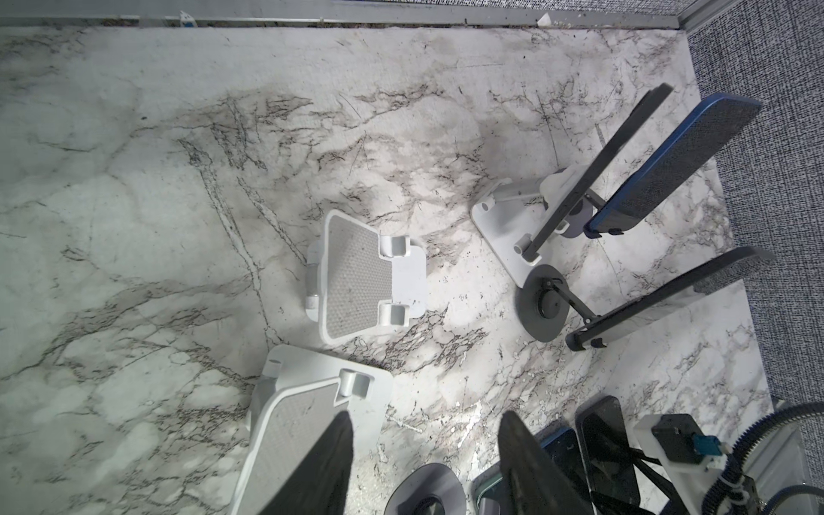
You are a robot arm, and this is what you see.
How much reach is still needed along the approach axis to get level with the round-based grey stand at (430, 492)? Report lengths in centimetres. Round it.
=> 10 cm
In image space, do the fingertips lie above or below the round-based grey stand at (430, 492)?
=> above
